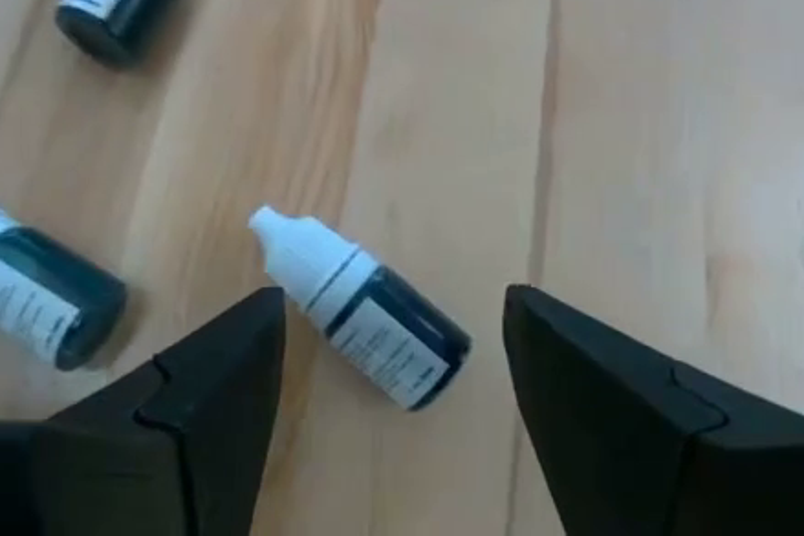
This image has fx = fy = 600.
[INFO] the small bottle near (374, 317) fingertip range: 0.5 centimetres
